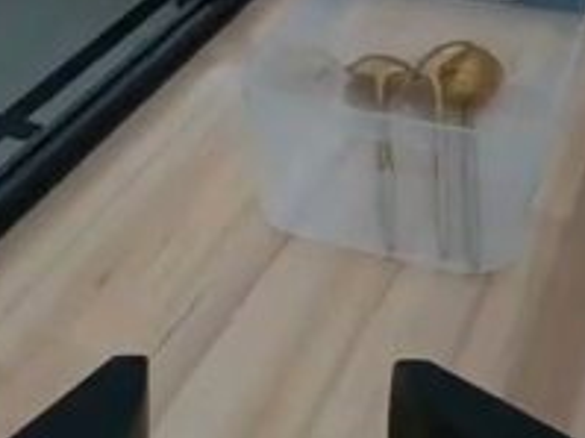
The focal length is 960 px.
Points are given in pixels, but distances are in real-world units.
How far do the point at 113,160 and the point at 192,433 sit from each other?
0.20 metres

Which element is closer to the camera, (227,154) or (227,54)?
(227,154)

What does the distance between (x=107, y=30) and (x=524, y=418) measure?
8.211ft

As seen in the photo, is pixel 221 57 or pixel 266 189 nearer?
pixel 266 189

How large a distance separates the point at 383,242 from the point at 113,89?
7.65 inches

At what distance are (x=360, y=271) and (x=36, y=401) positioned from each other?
6.18 inches

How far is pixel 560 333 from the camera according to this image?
41.0 cm

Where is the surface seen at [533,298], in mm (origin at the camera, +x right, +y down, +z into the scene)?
(104, 35, 429)

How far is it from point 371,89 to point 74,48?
1990mm

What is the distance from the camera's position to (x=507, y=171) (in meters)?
0.41

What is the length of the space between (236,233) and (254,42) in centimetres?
19.6

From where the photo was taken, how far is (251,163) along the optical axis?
51.3cm

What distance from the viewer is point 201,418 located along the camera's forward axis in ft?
1.22

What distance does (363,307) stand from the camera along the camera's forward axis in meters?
0.42

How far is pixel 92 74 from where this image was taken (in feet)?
7.54

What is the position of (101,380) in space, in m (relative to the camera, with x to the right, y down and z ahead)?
(-0.020, 0.017, 0.096)

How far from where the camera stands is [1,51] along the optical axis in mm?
2409

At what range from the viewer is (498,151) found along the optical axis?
40.9 cm

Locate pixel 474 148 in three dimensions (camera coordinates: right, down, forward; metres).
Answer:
(0.075, -0.029, 0.408)

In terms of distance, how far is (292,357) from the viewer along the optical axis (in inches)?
15.70

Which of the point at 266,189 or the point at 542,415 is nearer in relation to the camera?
the point at 542,415

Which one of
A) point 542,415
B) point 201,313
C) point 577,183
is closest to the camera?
point 542,415

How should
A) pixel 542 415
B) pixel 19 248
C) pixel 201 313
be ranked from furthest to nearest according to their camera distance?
pixel 19 248, pixel 201 313, pixel 542 415
